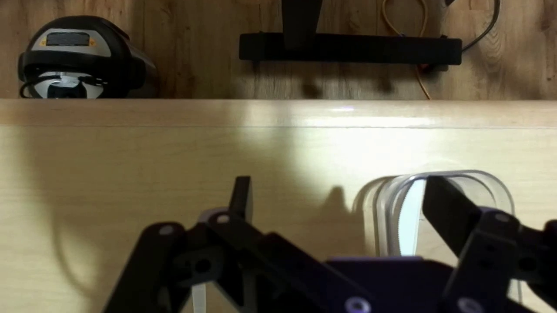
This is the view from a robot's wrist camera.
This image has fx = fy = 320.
The point at (74, 87) sits 76.6 cm from the camera.
Looking through the camera, the white serrated knife at (409, 217) is about 25.9 cm away.
Of the point at (289, 280) and the point at (315, 123), the one nearer the lens is the point at (289, 280).
How much farther the point at (223, 55) is than the point at (204, 140) from the camera: 76.1 cm.
